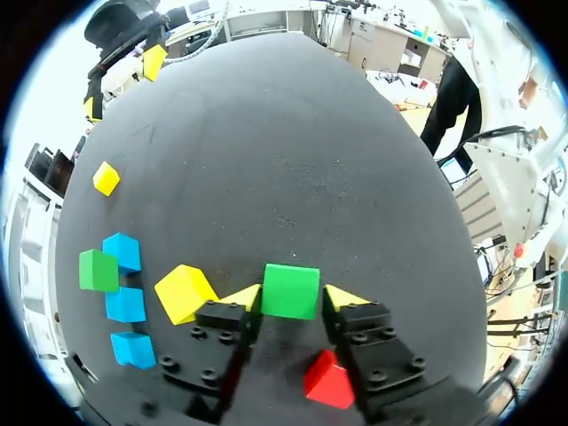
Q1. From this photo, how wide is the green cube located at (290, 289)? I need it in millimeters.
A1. 32 mm

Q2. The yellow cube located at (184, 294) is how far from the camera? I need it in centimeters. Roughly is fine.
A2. 10 cm

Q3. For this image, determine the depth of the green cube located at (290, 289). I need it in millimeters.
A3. 98 mm

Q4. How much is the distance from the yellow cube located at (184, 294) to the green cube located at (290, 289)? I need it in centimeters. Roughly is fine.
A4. 7 cm

